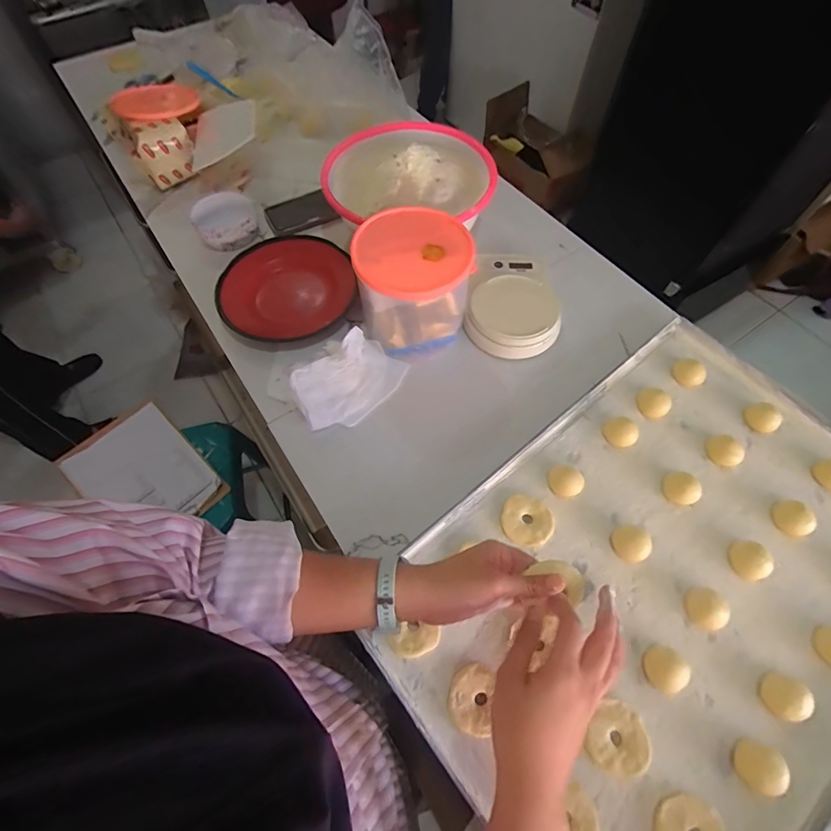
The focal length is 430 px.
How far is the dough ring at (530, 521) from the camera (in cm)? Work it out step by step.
Opposite edges: (527, 496), (527, 548)
Actual size ≈ 6.2 cm
Size in pixels = 548 − 496 = 52 px
Distance from the camera = focal length × actual size / size in pixels = 430 × 6.2 / 52 = 51.3 cm
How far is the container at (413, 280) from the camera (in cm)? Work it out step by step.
Opposite edges: (412, 206), (412, 355)
Actual size ≈ 20.3 cm
Size in pixels = 355 − 206 = 149 px
Distance from the camera = focal length × actual size / size in pixels = 430 × 20.3 / 149 = 58.6 cm
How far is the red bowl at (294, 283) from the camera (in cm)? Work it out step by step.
Opposite edges: (215, 289), (357, 289)
Actual size ≈ 22.0 cm
Size in pixels = 357 − 215 = 142 px
Distance from the camera = focal length × actual size / size in pixels = 430 × 22.0 / 142 = 66.6 cm
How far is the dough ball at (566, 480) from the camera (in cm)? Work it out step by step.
Opposite edges: (547, 481), (585, 481)
Actual size ≈ 4.6 cm
Size in pixels = 585 − 547 = 38 px
Distance from the camera = focal length × actual size / size in pixels = 430 × 4.6 / 38 = 52.1 cm
